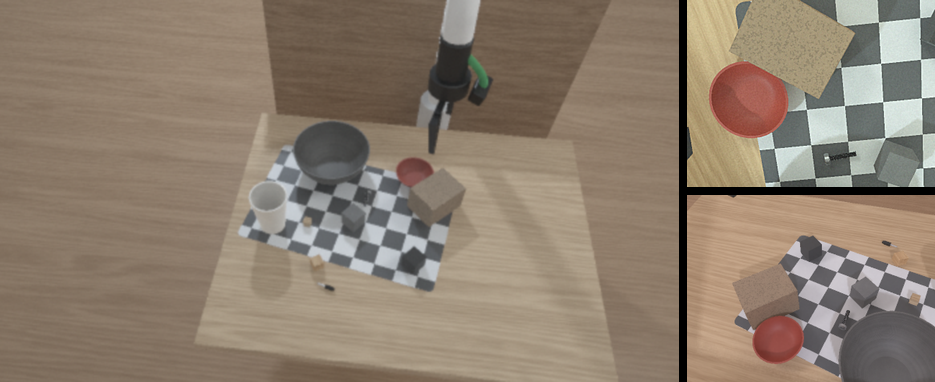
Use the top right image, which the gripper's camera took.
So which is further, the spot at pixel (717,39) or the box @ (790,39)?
the spot at pixel (717,39)
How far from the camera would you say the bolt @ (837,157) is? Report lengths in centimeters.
about 42.1 centimeters
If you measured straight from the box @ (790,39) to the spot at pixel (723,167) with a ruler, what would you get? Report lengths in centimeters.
about 21.8 centimeters
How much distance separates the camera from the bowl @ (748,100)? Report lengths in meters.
about 0.416 meters
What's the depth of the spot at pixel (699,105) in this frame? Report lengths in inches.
about 16.8 inches
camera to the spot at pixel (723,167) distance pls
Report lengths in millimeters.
about 445 millimeters
